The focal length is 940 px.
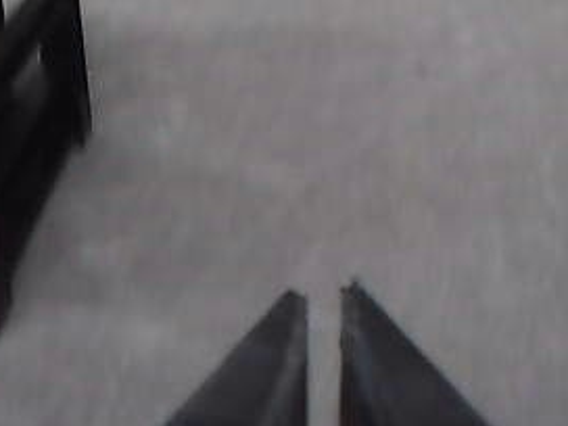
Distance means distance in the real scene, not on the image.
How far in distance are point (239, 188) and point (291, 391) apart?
271mm

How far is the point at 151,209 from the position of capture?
35.8 cm

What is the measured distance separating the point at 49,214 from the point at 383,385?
0.896ft

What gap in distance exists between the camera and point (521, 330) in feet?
1.018

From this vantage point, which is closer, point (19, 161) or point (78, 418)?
point (78, 418)

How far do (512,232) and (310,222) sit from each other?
7.5 centimetres

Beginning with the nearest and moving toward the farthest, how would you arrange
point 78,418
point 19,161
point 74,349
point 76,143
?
point 78,418 < point 74,349 < point 19,161 < point 76,143

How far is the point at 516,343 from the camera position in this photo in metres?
0.306

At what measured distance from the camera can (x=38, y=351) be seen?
0.300m

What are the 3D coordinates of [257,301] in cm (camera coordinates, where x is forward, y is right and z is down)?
(31.9, -0.9, 2.9)

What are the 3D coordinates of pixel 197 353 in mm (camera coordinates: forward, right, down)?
(301, -27, 43)

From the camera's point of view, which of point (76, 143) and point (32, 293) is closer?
point (32, 293)

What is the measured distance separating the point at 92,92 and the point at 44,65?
76 mm

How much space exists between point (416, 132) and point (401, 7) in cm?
12.9

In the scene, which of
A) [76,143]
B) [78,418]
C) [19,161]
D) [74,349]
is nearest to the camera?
[78,418]

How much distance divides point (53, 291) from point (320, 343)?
3.56 inches

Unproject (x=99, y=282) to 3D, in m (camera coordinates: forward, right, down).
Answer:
(0.325, -0.062, 0.023)

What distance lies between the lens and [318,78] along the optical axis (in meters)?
0.441

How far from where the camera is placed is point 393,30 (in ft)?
1.584

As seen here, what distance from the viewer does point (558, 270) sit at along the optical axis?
1.097 feet

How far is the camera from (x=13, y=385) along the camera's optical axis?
0.289 m

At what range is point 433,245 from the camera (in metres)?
0.344
